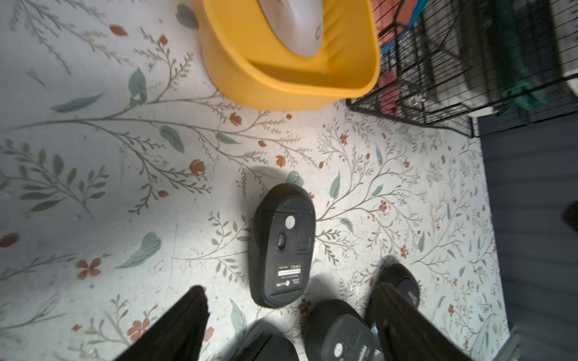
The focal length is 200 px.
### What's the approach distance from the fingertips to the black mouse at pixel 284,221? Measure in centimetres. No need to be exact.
7 cm

